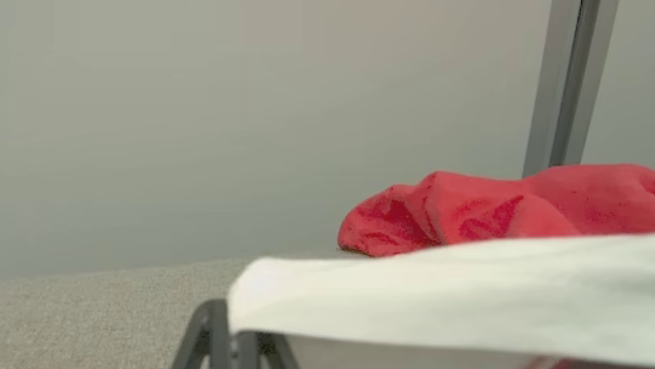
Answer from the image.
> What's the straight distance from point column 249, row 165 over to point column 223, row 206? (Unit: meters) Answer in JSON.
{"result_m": 0.051}
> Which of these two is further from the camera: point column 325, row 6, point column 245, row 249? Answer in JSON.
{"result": "point column 245, row 249"}
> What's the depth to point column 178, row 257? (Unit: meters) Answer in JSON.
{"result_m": 0.611}
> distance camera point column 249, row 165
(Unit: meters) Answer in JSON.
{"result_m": 0.583}
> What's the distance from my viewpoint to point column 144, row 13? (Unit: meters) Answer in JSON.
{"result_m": 0.507}
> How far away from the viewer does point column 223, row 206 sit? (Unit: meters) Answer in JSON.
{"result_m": 0.596}
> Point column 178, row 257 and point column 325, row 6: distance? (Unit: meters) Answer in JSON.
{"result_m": 0.285}
